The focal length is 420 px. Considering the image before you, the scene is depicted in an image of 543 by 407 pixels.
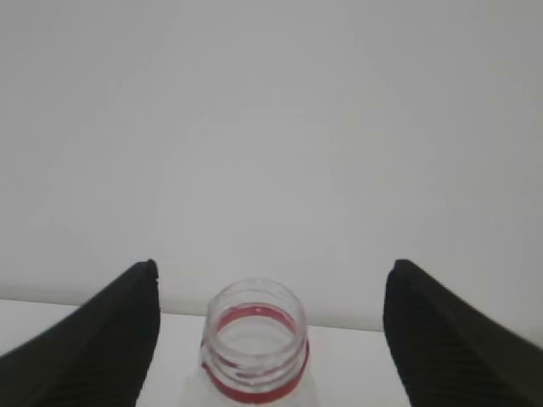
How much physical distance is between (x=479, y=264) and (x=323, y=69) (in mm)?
225

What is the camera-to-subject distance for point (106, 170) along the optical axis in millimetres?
346

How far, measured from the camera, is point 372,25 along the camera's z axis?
27.2cm

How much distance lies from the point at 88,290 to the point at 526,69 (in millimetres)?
424

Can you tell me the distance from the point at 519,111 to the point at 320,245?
18.4cm

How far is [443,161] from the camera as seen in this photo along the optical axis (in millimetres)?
320

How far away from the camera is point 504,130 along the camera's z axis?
11.96 inches

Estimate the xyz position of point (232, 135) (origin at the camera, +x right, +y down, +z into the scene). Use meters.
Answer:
(-0.031, -0.041, 0.321)

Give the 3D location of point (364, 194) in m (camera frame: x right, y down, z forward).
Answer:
(0.074, 0.005, 0.340)

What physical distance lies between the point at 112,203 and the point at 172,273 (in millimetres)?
89

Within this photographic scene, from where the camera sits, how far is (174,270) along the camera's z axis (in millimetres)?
400

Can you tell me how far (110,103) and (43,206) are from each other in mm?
126

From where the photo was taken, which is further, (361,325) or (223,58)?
(361,325)

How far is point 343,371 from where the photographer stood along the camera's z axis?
355mm

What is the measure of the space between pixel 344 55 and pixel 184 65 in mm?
111

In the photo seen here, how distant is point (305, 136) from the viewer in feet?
1.039

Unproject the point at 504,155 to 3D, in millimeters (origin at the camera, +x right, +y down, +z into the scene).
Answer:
(173, -24, 314)

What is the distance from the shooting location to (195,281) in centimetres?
40.5

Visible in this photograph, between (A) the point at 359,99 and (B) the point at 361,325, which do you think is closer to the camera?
(A) the point at 359,99

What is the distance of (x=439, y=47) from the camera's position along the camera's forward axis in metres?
0.277
